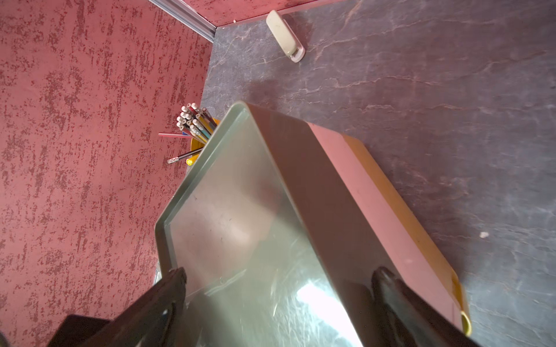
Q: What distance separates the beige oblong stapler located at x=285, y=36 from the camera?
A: 35.9 centimetres
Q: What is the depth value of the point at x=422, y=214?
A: 24.7 centimetres
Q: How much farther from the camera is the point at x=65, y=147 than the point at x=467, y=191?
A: 24.4 centimetres
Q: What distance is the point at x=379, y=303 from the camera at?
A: 9.0 centimetres
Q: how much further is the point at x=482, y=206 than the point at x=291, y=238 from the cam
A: 9.2 centimetres
